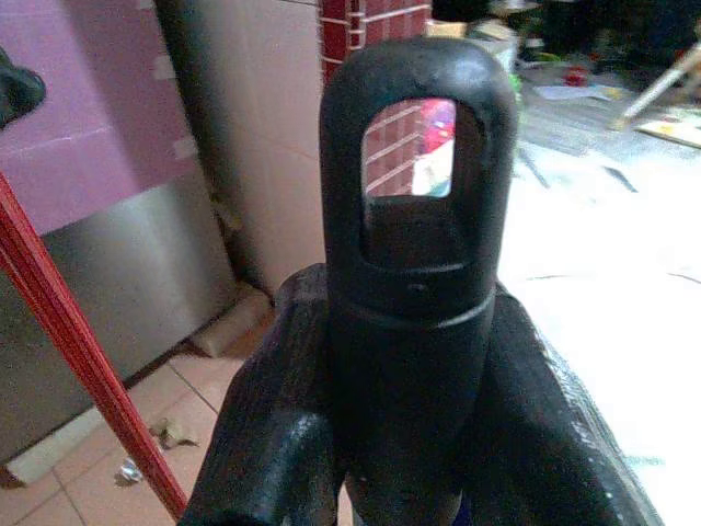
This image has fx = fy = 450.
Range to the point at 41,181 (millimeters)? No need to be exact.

about 658 mm

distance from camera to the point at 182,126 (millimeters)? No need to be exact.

about 804 mm

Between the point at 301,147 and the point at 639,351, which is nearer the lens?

the point at 301,147

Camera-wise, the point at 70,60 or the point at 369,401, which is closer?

the point at 369,401

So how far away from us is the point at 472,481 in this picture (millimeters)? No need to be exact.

about 69 mm

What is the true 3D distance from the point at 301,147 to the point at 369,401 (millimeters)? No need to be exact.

about 737 mm

